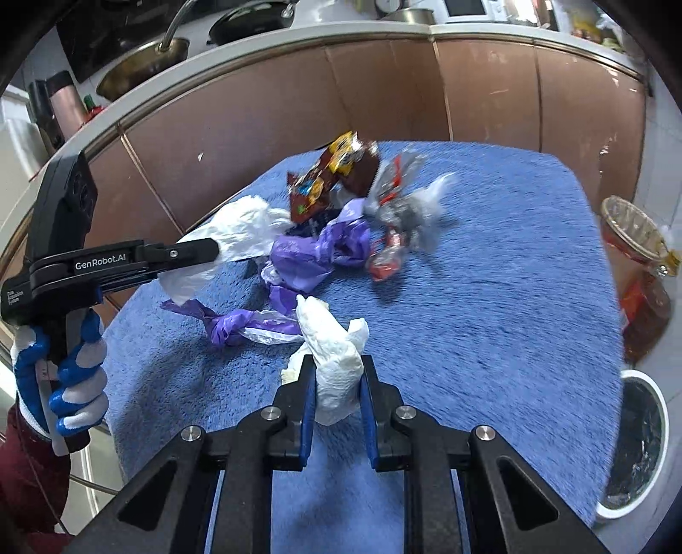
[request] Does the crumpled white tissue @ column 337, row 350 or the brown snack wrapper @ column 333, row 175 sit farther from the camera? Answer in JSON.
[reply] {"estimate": "brown snack wrapper"}
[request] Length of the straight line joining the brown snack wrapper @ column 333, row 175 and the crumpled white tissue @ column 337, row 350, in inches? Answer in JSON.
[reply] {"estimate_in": 7.0}
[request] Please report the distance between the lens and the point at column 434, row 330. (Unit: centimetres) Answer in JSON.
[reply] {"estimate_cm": 16.9}
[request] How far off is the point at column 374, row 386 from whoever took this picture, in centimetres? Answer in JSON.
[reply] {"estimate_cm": 9.4}
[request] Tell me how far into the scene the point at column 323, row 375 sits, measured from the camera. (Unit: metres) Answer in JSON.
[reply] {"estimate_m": 0.102}
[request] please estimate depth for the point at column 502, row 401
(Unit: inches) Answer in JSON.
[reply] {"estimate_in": 4.9}
